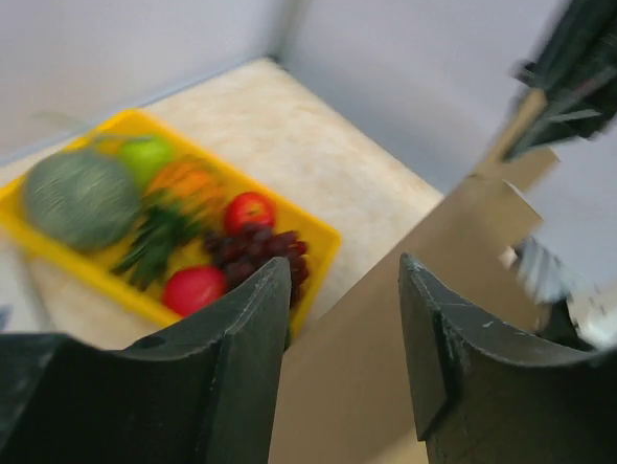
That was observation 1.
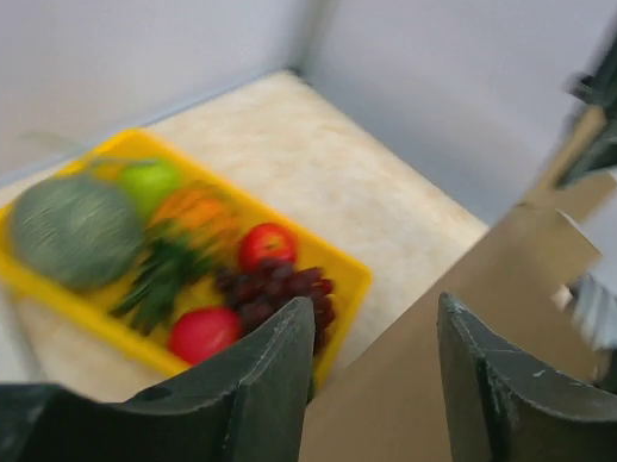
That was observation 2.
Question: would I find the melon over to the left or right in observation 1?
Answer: Left

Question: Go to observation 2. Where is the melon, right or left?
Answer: Left

